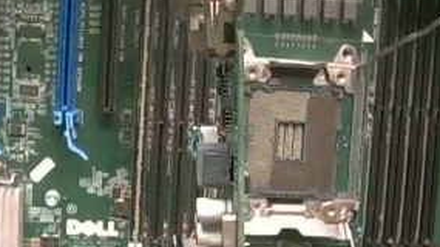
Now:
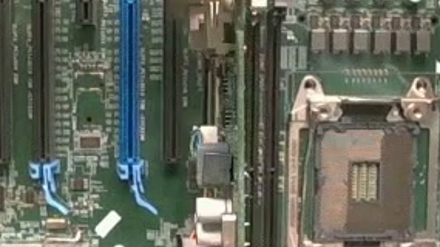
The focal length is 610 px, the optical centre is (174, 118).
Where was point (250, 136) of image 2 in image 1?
[181, 92]
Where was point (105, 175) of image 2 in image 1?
[42, 122]
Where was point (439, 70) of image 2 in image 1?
[365, 38]
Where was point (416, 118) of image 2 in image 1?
[340, 82]
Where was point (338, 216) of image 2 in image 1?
[264, 173]
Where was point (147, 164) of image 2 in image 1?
[82, 114]
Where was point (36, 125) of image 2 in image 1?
out of view
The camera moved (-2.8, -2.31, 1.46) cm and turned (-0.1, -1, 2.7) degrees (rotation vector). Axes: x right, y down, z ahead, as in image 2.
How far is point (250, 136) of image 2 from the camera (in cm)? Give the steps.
In image 1: (181, 92)
Lens distortion: small
With the camera's turn undone = (181, 92) rotated by (0.1, 1, -2.7) degrees = (190, 90)
Shift in x = 190 - 250 = -60 px
Pixels from centre = 190 - 174 = 16 px
Depth = (focal length * move right - pixels from centre * move ahead) / shift = (610 * (-2.8) - 16 * 1.46) / (-60) = (-1708 - 23.36) / (-60) = -1731.36 / (-60) = 28.9 cm
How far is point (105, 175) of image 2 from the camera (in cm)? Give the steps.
In image 1: (42, 122)
Lens distortion: small
With the camera's turn undone = (42, 122) rotated by (0.1, 1, -2.7) degrees = (53, 127)
Shift in x = 53 - 105 = -52 px
Pixels from centre = 53 - 174 = -121 px
Depth = (focal length * move right - pixels from centre * move ahead) / shift = (610 * (-2.8) - (-121) * 1.46) / (-52) = (-1708 - (-176.66)) / (-52) = -1531.34 / (-52) = 29.4 cm
